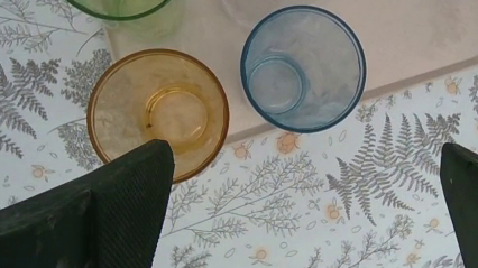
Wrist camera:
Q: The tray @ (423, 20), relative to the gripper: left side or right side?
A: Right
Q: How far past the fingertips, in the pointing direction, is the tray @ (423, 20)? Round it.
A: 27 cm
